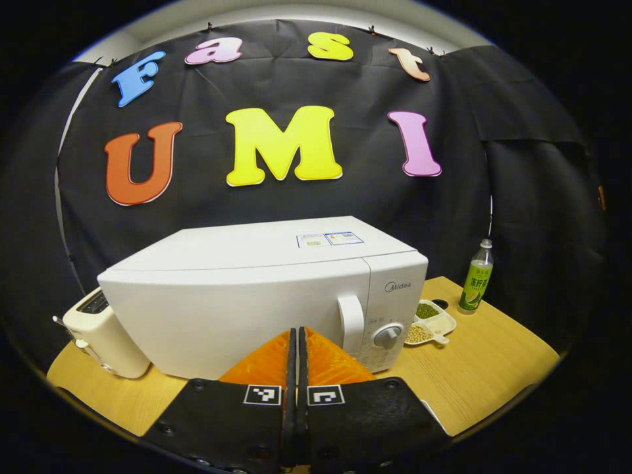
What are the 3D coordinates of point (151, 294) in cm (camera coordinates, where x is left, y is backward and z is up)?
(16.2, -15.5, -6.5)

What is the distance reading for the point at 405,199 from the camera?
647 millimetres

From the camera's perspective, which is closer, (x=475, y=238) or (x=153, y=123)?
(x=153, y=123)

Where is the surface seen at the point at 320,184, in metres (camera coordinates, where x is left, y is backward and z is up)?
(-0.016, -0.603, 0.177)

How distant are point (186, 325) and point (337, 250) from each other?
7.47 inches

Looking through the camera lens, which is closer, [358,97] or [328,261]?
[328,261]

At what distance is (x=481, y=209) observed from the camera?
65.2cm

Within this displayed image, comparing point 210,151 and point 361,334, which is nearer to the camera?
point 361,334

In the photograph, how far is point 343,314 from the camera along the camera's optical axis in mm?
171

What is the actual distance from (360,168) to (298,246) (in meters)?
0.471

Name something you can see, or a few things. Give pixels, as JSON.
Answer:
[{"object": "wooden table", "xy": [474, 376]}]

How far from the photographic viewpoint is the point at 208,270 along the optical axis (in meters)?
0.181

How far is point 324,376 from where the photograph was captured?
0.080 metres

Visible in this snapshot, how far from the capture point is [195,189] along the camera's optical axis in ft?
1.664

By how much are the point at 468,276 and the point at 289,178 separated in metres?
0.552

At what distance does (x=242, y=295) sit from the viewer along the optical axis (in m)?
0.170

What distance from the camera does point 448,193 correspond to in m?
0.640

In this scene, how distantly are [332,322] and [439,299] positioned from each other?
0.425 meters
